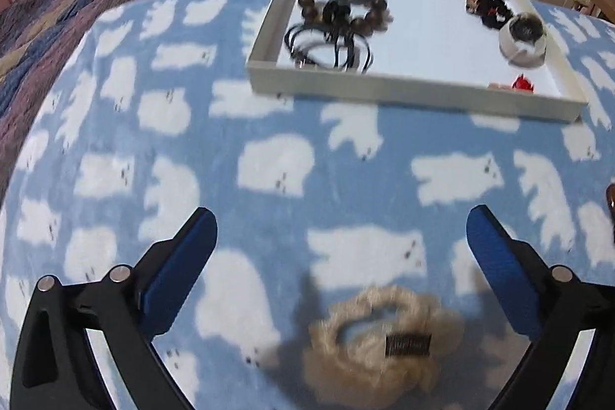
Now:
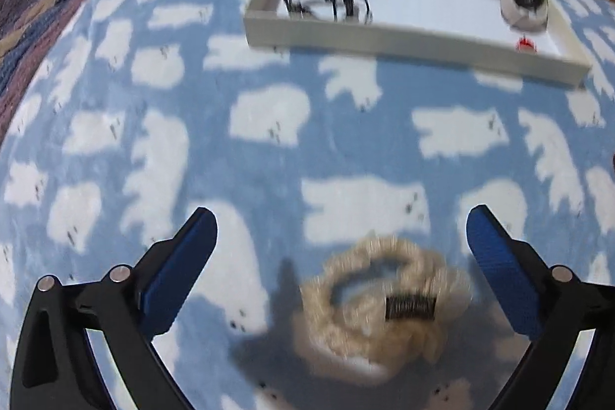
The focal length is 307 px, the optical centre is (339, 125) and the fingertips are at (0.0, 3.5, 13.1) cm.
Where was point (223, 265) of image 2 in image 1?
[238, 308]
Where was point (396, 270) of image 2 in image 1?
[395, 313]
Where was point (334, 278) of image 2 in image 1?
[339, 323]
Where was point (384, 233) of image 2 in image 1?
[384, 281]
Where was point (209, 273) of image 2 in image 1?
[225, 314]
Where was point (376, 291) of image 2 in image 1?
[377, 331]
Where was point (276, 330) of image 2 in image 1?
[288, 365]
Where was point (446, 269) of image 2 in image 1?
[440, 310]
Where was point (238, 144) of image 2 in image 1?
[246, 194]
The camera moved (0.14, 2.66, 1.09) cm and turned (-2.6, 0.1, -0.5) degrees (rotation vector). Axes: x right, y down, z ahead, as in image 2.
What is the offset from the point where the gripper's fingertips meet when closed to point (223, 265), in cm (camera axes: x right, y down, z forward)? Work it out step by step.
Same point in image 1: (238, 308)
Lens distortion: too large to triangulate
Depth ≈ 15.5 cm
Right of the camera ≈ -6.7 cm
Down from the camera ≈ 8.1 cm
From the fingertips = (right, down, depth) − fingertips = (-6.7, 8.1, 15.5) − (0.0, 3.5, 13.1) = (-6.7, 4.6, 2.4) cm
If I closed now, would that point be between the fingertips? no
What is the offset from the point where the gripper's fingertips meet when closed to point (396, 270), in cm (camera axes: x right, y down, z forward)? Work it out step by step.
Same point in image 1: (395, 313)
Lens distortion: too large to triangulate
Depth ≈ 15.8 cm
Right of the camera ≈ 3.3 cm
Down from the camera ≈ 8.2 cm
From the fingertips = (right, down, depth) − fingertips = (3.3, 8.2, 15.8) − (0.0, 3.5, 13.1) = (3.3, 4.7, 2.7) cm
If I closed now, would that point be between the fingertips? no
